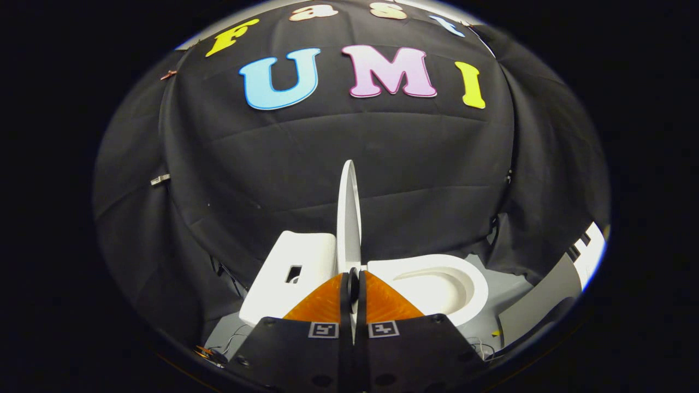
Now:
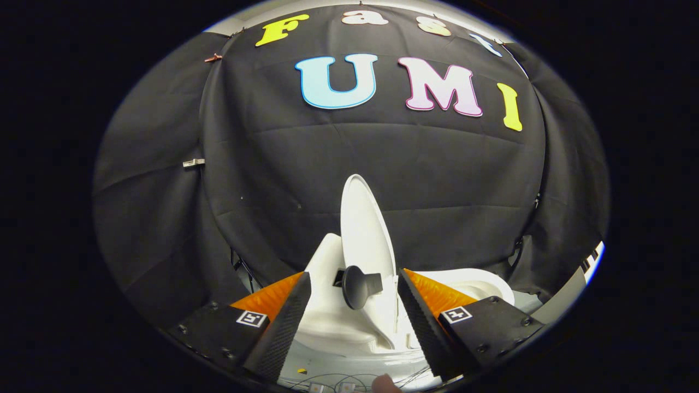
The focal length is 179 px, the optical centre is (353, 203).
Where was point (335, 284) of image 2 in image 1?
[289, 280]
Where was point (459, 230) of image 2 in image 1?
[424, 214]
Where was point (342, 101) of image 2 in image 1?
[285, 99]
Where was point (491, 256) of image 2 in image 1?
[466, 235]
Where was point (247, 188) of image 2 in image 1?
[211, 196]
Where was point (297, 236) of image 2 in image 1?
[264, 235]
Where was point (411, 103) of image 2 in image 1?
[355, 91]
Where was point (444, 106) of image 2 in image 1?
[393, 89]
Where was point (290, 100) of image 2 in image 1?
[237, 106]
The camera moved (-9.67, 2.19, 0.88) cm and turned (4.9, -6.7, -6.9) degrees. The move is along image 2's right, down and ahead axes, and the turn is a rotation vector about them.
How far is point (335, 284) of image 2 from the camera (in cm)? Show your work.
Match in image 1: (289, 280)
Lens distortion: too large to triangulate
Depth by eye: about 35.0 cm
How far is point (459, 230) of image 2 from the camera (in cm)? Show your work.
Match in image 1: (424, 214)
Lens distortion: too large to triangulate
Depth by eye: about 77.9 cm
